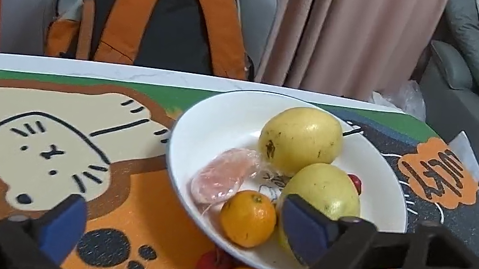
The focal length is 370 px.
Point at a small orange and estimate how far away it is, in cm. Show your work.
Location: (248, 216)
Edges: (231, 197), (266, 240)
Span in pixels = √((266 - 231)² + (240 - 197)²) = 55 px
Physical span ≈ 3.7 cm
Distance from the camera = focal length × physical span / span in pixels = 370 × 3.7 / 55 = 24.9 cm
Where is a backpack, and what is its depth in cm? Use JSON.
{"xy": [141, 11], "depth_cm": 61.3}
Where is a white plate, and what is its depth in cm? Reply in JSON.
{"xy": [229, 120], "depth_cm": 32.7}
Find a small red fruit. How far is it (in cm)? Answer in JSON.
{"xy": [213, 265], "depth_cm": 21.6}
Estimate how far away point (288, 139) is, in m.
0.279
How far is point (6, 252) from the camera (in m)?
0.076
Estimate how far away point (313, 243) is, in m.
0.106
